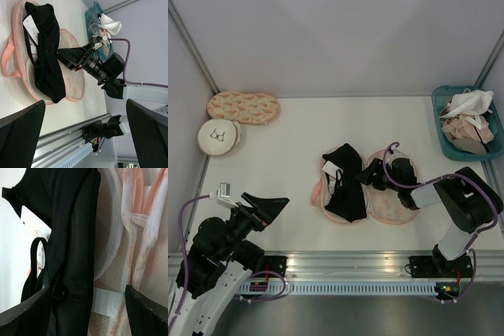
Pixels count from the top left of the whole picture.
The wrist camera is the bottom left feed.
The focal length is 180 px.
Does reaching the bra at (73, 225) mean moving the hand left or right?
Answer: left
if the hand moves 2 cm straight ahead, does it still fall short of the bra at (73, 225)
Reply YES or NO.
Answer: YES
